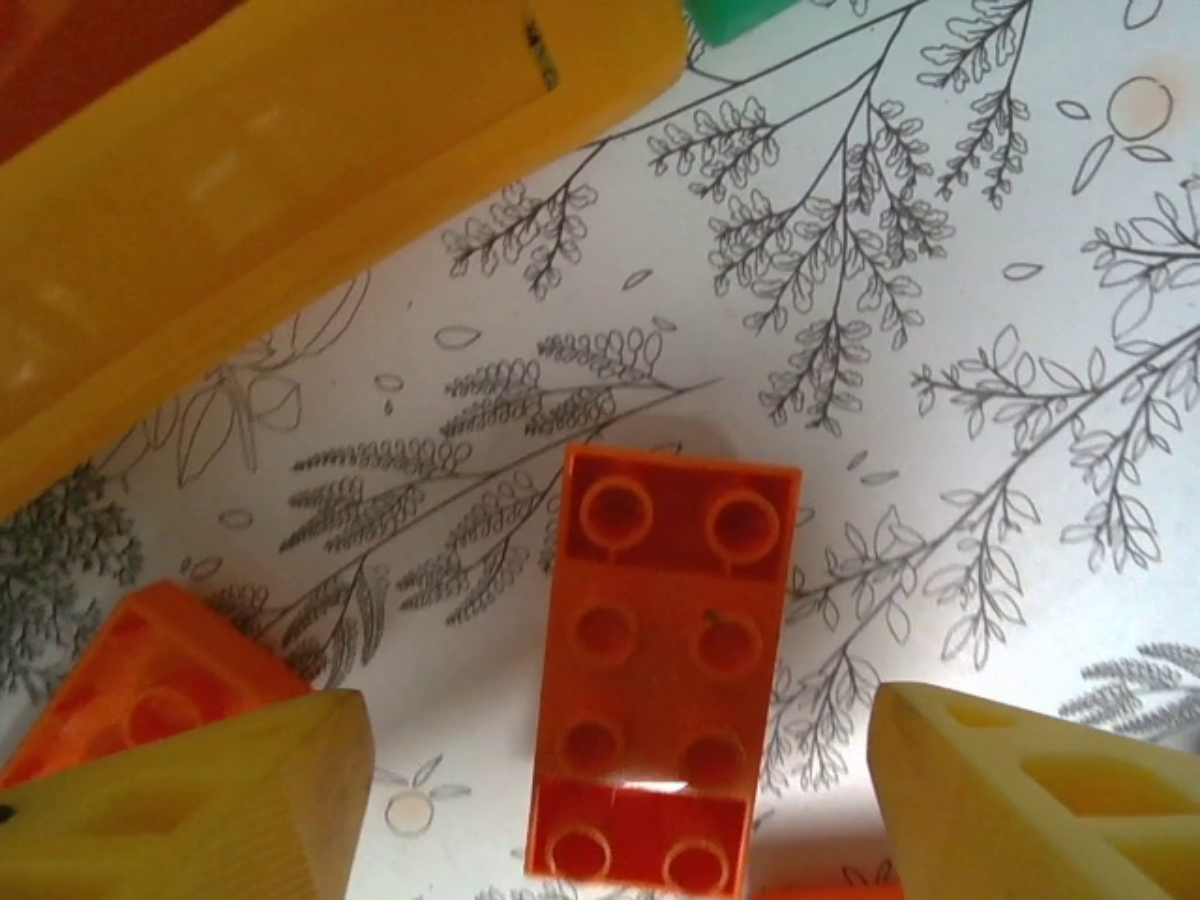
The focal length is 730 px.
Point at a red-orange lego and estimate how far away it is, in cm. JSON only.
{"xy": [662, 666], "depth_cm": 9.9}
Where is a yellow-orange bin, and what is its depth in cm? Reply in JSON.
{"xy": [282, 207], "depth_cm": 7.7}
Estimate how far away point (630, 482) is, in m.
0.094
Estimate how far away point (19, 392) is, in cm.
8.1
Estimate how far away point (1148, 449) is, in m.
0.112
